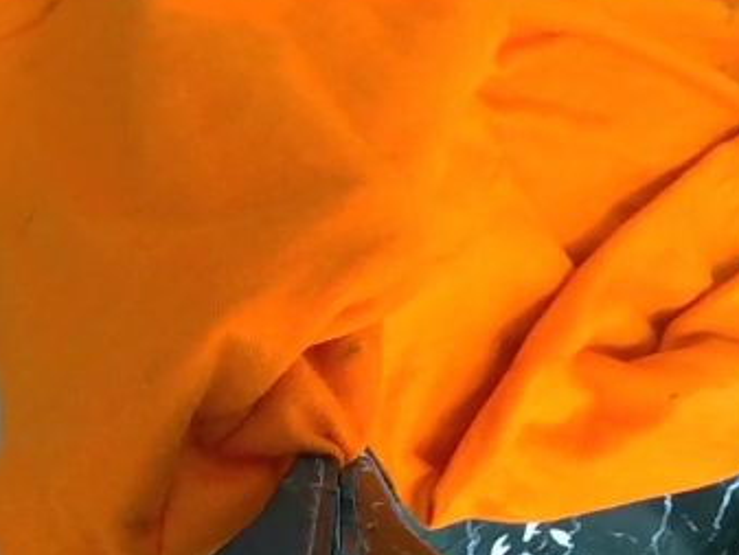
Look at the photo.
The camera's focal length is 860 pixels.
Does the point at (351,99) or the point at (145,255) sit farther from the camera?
the point at (351,99)
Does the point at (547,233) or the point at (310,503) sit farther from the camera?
the point at (547,233)
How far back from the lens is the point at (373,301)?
17.0 cm
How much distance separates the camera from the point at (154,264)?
16.9 cm
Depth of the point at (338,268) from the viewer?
16.7 cm
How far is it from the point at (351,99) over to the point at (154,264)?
7.2 cm
